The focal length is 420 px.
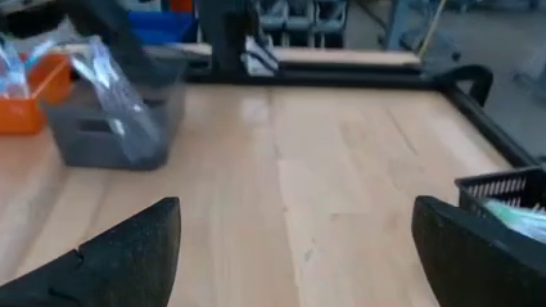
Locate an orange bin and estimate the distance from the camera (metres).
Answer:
(4,104), 0.486 metres

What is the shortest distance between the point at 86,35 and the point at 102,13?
0.105ft

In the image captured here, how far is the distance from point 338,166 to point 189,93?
0.276m

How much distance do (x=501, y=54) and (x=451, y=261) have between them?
4122 mm

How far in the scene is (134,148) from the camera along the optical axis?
45.5cm

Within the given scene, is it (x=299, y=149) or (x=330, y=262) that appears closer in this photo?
(x=330, y=262)

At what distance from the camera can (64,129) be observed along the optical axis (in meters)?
0.439

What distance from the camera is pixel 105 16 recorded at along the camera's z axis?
0.729 feet

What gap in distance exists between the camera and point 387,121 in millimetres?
618

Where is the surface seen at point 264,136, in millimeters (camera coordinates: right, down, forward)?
(-12, -23, 556)

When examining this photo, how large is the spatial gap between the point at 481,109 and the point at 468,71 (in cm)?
10.0

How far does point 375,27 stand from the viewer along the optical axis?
3743mm

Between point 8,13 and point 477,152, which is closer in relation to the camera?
point 8,13

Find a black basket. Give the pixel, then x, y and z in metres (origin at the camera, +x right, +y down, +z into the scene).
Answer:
(510, 186), at (0.243, 0.034, 0.432)

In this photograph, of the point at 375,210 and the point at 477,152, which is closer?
the point at 375,210

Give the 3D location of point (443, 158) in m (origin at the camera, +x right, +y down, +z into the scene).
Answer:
(0.220, 0.006, 0.543)

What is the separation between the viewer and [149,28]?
2297mm

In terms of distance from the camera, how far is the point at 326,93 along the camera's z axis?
0.685 m

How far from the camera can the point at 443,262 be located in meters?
0.093
